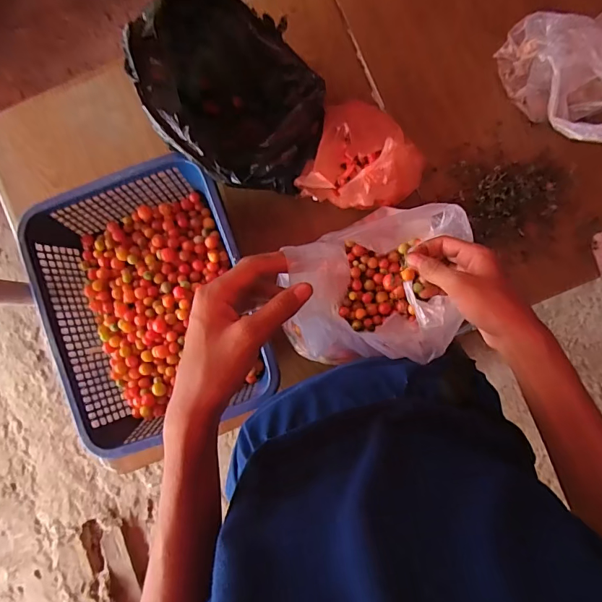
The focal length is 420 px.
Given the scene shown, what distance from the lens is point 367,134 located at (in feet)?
1.92

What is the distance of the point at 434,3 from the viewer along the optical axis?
0.66 meters

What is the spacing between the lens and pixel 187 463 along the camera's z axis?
28.8 centimetres

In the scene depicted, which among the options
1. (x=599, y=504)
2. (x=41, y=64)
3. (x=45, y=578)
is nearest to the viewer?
(x=599, y=504)

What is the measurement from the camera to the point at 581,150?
61.1 centimetres

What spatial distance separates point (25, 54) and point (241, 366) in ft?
6.04

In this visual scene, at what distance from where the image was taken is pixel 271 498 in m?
0.29

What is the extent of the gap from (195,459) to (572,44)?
56.2 centimetres

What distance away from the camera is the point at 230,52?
0.62 meters

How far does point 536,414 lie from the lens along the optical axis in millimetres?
368

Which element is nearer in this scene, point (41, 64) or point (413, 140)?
point (413, 140)

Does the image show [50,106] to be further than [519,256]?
Yes

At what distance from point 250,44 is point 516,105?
40.1 centimetres

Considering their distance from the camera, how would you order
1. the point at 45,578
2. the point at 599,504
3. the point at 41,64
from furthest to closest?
the point at 41,64, the point at 45,578, the point at 599,504

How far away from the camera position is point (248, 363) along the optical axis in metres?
0.30

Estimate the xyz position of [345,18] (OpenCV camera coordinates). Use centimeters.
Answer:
(7.0, -43.9, 66.9)

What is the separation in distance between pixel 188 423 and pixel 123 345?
0.38m

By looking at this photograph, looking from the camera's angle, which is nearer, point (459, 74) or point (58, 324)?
point (58, 324)

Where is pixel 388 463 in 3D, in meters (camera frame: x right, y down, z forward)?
(0.060, 0.112, 0.286)

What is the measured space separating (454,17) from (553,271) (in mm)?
414

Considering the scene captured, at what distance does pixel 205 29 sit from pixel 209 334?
0.50 metres

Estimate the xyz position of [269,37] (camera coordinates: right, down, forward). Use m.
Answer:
(-0.041, -0.340, 0.558)

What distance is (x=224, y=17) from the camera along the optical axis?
58.5 centimetres
